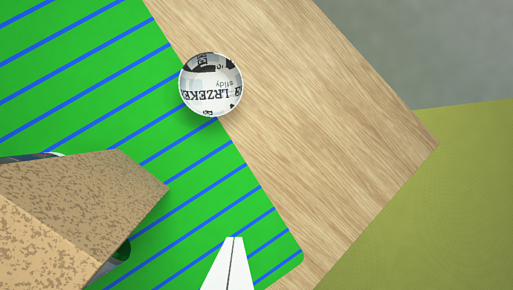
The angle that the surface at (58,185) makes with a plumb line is 0 degrees.
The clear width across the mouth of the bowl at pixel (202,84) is 85 mm.
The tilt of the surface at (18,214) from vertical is 90 degrees.
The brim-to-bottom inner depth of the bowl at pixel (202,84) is 27 mm.
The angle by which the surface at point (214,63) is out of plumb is 42 degrees.
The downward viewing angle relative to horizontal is 81 degrees.
